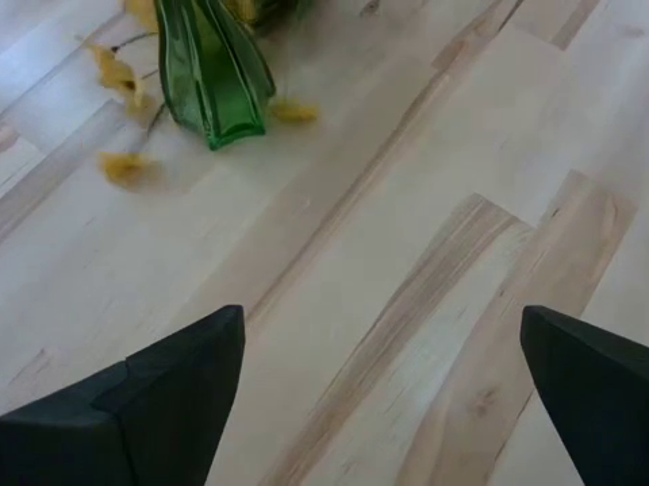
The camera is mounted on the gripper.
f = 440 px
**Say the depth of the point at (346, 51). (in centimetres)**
29.2

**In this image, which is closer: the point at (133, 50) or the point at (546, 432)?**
point at (546, 432)

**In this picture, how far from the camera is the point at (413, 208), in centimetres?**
25.0

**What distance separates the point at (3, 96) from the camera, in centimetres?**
29.2

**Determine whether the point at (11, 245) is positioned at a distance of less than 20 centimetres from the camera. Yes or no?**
no

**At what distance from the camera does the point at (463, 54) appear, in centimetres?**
28.8

